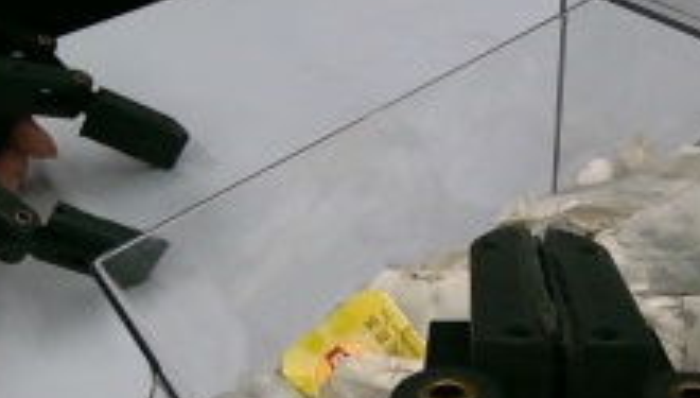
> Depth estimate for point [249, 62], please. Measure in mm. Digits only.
405
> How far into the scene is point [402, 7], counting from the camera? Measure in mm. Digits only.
426
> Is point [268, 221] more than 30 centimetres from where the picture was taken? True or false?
false
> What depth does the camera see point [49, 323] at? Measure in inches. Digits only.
10.9
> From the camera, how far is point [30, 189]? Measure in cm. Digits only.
34.4
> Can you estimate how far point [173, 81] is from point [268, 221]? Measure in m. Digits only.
0.253
